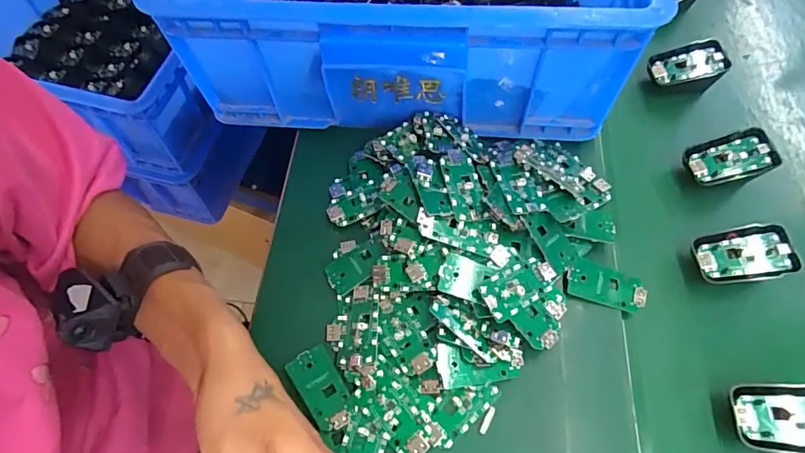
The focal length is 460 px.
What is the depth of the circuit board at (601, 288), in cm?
37.2
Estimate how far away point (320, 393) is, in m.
0.337
